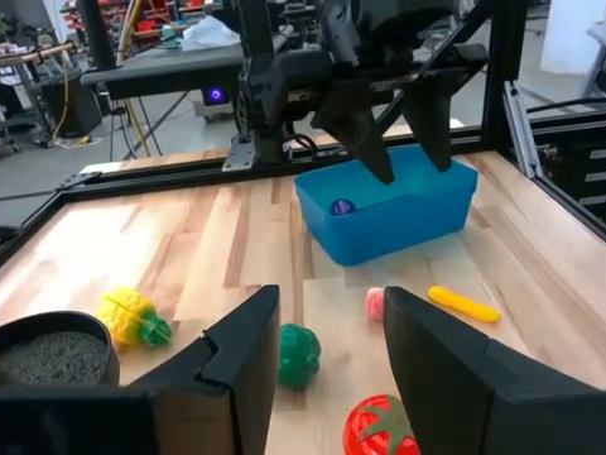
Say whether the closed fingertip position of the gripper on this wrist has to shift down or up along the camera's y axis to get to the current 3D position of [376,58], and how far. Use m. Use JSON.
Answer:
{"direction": "up", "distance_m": 0.151}

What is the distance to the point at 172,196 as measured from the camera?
0.830 m

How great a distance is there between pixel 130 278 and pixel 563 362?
528mm

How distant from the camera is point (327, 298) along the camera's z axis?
0.506 meters

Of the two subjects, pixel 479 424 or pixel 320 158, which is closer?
pixel 479 424

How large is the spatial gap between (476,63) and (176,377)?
35.8 centimetres

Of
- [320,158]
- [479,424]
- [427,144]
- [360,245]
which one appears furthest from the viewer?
[320,158]

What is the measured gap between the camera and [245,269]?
57.5 cm

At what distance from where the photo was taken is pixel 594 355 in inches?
15.29

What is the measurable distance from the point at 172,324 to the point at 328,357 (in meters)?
0.192

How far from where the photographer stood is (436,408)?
0.248 ft

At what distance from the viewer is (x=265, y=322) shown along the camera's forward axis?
81 millimetres

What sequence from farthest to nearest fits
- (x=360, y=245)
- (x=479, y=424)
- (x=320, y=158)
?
(x=320, y=158) > (x=360, y=245) > (x=479, y=424)

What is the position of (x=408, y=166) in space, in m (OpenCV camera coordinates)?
(0.165, -0.096, 0.647)

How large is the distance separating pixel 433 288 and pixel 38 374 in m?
0.398

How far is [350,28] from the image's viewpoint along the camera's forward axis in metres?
0.310

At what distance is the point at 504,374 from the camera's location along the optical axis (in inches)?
2.43

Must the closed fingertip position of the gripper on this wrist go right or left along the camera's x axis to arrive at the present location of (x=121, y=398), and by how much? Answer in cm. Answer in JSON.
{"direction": "left", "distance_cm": 2.3}

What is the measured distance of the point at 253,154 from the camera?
0.885 m

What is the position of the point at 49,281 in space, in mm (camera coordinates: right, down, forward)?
(-366, 78, 579)

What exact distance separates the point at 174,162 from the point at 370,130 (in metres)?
0.716

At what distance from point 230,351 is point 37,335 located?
0.348m

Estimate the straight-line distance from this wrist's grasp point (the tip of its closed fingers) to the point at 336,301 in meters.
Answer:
0.397

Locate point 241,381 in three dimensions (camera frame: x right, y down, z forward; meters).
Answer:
(-0.009, 0.023, 0.062)

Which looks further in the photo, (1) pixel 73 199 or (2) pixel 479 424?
(1) pixel 73 199

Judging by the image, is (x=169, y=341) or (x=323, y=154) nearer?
(x=169, y=341)

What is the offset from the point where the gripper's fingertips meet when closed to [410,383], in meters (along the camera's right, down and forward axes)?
(0.015, 0.013, -0.023)
